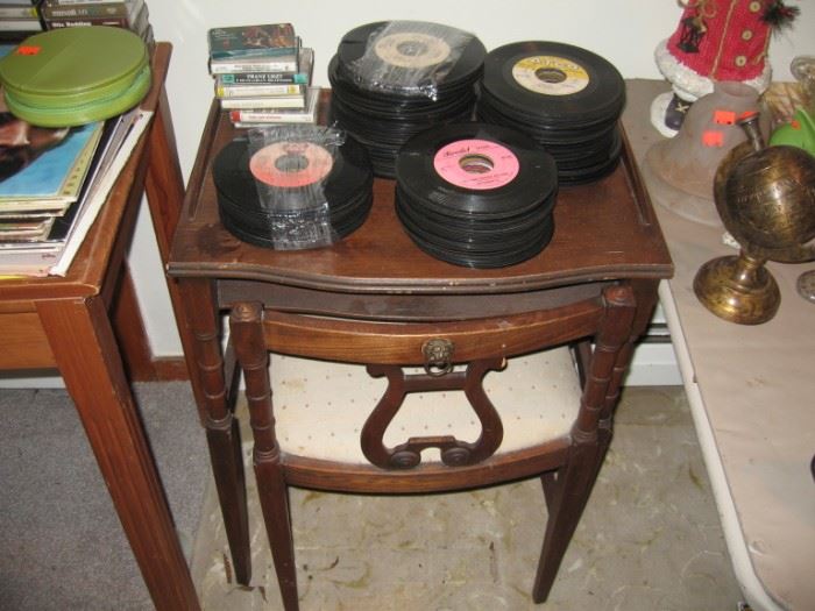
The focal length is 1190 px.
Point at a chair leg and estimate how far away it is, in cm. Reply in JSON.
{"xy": [586, 438], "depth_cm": 143.9}
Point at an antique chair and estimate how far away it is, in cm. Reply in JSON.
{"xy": [397, 426], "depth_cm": 146.2}
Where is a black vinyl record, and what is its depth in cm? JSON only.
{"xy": [476, 194], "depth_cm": 128.7}
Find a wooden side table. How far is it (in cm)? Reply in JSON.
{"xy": [389, 285], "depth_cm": 129.3}
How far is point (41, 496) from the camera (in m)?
1.84
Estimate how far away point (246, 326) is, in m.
1.19
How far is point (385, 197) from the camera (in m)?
1.39
